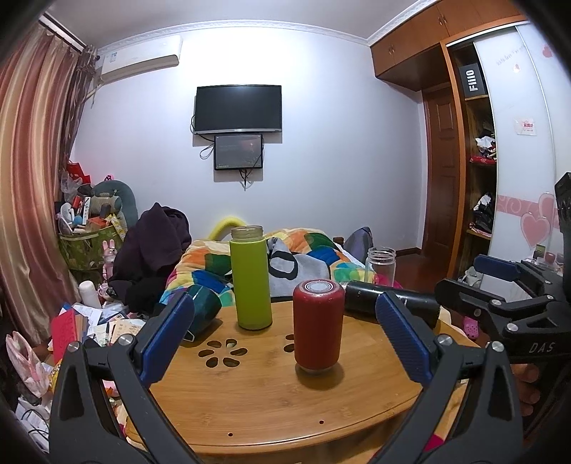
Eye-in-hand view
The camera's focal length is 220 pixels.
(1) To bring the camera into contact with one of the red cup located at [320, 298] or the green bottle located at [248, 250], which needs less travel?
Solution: the red cup
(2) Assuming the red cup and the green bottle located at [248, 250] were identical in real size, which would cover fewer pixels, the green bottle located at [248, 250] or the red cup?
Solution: the green bottle
